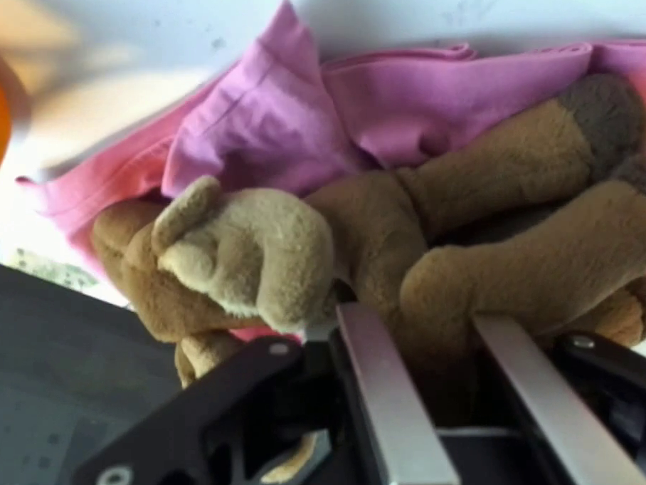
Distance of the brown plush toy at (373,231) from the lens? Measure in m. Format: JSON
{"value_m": 0.148}

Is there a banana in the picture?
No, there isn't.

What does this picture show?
A brown plush toy lies on a pink cloth on a white surface, with a robot gripper's jaws reaching over it from the bottom.

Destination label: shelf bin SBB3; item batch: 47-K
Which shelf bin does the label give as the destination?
The destination is shelf bin SBB3.

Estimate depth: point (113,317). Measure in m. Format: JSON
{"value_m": 1.003}

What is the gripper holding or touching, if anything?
It seems to be touching a brown plush toy.

